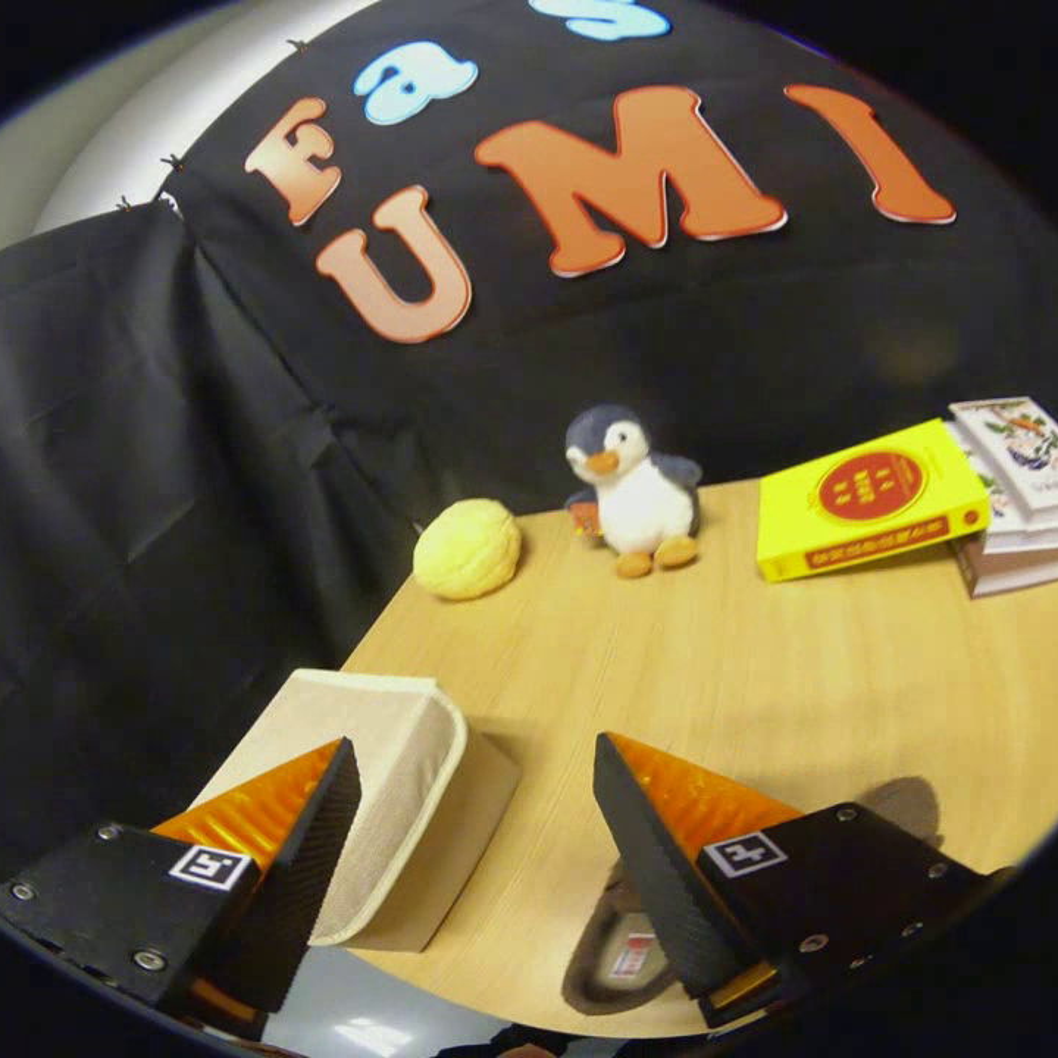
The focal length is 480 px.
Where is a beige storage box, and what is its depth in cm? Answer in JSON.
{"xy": [435, 773], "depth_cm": 30.4}
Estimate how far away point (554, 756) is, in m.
0.424
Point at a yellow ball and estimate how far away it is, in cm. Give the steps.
Pixel: (462, 553)
Edge pixels: (415, 549), (519, 549)
Apparent span = 519 - 415 = 104 px
Actual span ~ 15.0 cm
Distance = focal length * actual span / apparent span = 480 * 15.0 / 104 = 69.2 cm
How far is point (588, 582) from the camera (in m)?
0.616
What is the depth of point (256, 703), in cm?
92.9
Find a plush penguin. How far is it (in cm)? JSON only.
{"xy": [638, 479], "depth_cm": 55.5}
